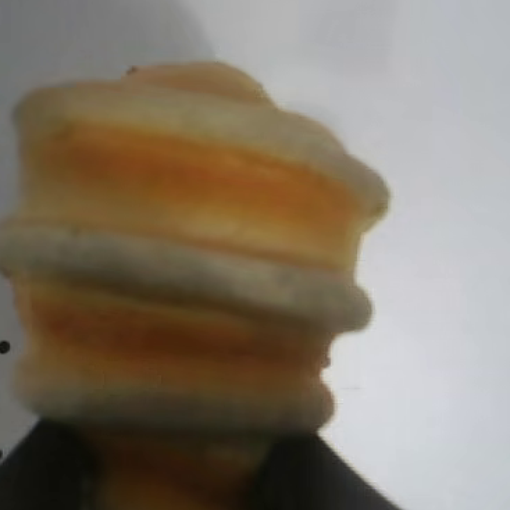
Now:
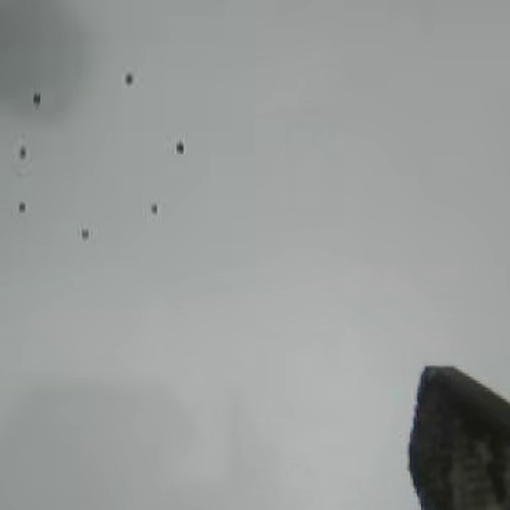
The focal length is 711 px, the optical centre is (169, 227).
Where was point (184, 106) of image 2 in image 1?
out of view
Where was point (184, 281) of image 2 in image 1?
out of view
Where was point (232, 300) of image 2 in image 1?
out of view
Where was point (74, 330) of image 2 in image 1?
out of view
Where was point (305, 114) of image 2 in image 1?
out of view
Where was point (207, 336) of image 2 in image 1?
out of view
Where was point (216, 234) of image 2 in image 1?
out of view
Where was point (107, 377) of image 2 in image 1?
out of view
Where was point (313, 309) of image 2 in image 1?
out of view
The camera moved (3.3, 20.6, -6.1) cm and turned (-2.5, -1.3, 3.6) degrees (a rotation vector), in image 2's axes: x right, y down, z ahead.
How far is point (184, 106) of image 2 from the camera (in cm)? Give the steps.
Match in image 1: out of view, so can't triangulate
Depth by eye ≈ 33.5 cm
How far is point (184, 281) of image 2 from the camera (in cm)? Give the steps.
Match in image 1: out of view, so can't triangulate
Depth by eye ≈ 33.9 cm
